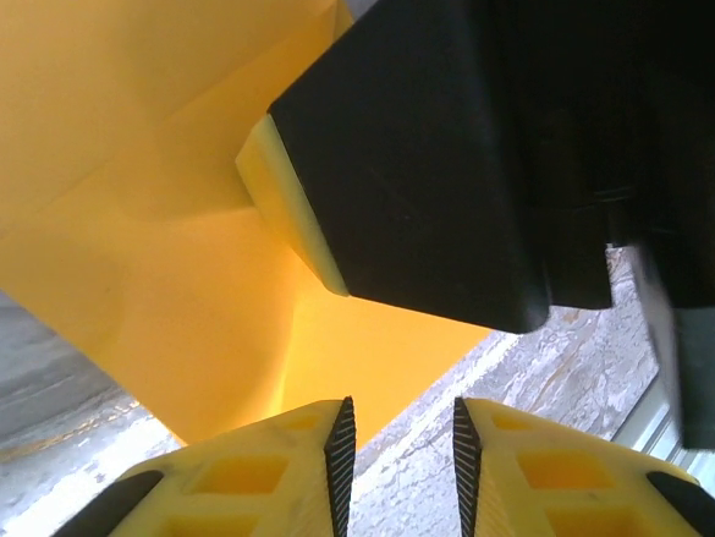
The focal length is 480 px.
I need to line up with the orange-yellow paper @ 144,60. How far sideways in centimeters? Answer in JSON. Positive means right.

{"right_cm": -5.4}

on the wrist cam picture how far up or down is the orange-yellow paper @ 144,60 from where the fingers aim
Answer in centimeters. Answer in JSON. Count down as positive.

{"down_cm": -6.4}

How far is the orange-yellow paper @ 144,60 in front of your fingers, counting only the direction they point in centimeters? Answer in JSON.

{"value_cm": 3.6}

